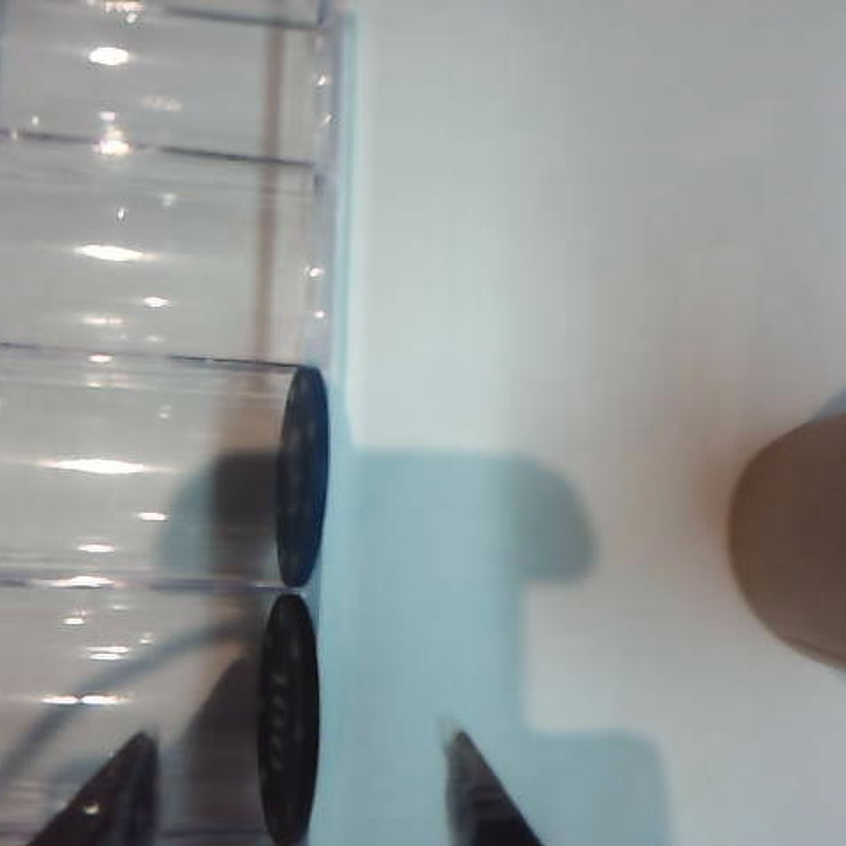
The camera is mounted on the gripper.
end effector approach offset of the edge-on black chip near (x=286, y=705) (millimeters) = 23
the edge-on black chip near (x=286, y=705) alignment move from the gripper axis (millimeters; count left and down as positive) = [6, 24]
